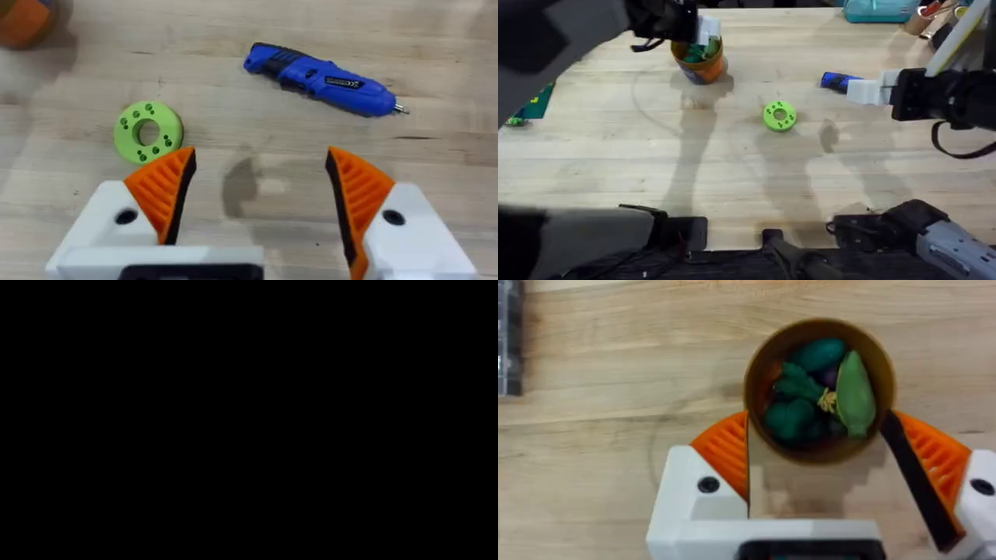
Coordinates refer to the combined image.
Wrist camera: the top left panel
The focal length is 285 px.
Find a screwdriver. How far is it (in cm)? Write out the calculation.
Pixel: (319, 76)
Endpoints: (320, 100), (335, 63)
Size in pixels = √((335 - 320)² + (100 - 63)²) = 40 px
Real size ≈ 5.1 cm
Depth = focal length · real size / size in pixels = 285 · 5.1 / 40 = 36.3 cm
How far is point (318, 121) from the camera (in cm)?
40.3
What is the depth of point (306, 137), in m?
0.40
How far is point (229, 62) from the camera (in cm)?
41.7
